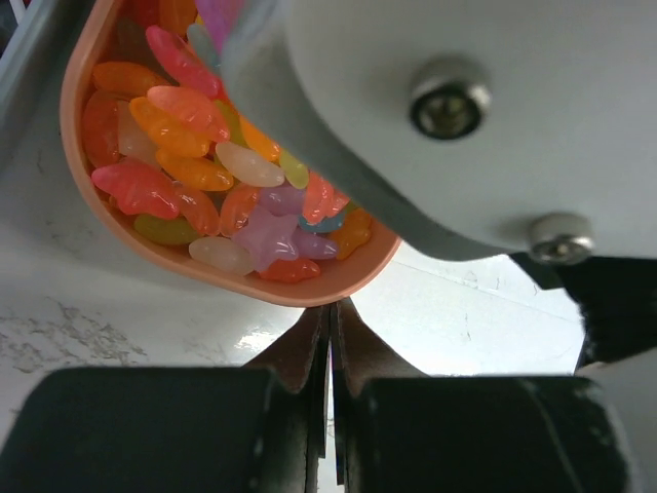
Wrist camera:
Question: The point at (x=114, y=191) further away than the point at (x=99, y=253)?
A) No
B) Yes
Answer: A

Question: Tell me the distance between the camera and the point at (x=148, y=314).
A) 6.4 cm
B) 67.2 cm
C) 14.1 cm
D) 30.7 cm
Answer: C

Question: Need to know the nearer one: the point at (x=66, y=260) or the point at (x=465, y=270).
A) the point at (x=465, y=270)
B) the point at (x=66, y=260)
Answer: B

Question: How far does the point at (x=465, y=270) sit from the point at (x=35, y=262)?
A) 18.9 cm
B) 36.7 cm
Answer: A

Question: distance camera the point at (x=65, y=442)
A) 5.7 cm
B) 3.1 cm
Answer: B

